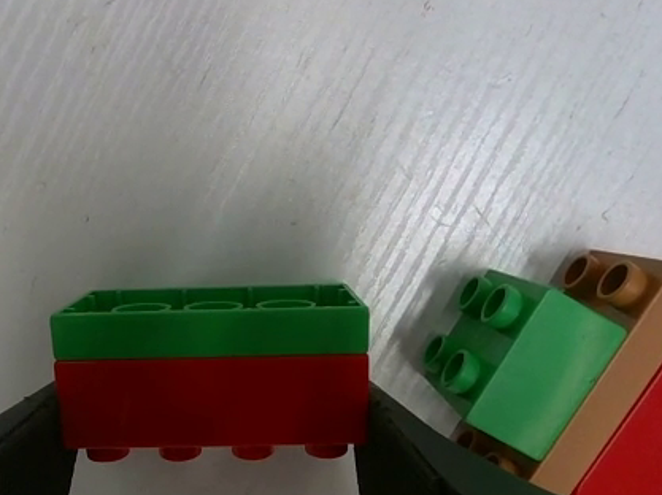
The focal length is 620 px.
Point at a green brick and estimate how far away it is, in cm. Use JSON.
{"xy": [524, 354], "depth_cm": 12.3}
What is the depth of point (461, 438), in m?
0.155
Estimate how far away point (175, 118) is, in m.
0.146
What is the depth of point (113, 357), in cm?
12.5
